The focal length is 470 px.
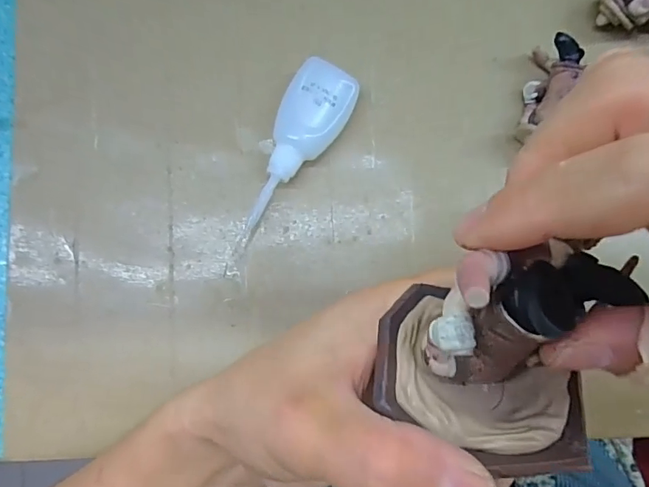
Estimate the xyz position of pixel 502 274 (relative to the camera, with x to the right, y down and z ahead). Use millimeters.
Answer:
(41, 7, 108)

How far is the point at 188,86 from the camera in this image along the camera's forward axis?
0.849ft

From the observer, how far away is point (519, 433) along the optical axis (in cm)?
12.6

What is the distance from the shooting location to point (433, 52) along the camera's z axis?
0.266 metres

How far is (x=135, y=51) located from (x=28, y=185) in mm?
94

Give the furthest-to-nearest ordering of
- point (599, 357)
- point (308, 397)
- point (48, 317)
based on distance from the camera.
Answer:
point (48, 317), point (308, 397), point (599, 357)

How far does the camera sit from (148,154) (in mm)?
257

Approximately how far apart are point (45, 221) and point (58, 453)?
0.121 meters

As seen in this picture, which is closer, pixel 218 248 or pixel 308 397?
pixel 308 397

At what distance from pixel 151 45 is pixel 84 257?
12.2cm

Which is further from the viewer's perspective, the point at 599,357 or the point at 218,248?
the point at 218,248

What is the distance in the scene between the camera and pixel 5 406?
245 mm

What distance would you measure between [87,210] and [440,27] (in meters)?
0.223

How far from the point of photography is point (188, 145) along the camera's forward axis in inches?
10.15

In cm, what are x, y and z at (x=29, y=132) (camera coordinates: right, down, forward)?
(-16.3, -6.1, 25.8)

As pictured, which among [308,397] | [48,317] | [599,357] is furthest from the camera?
[48,317]

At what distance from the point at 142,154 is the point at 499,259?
212 mm

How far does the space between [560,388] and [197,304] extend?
0.177 m

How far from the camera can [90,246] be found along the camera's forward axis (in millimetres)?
252

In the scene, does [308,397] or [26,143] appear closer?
[308,397]

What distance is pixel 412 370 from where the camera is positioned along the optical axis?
13.5 cm

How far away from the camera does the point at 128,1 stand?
0.256 m

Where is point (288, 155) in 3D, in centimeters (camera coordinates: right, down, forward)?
(-1.8, -4.5, 24.0)
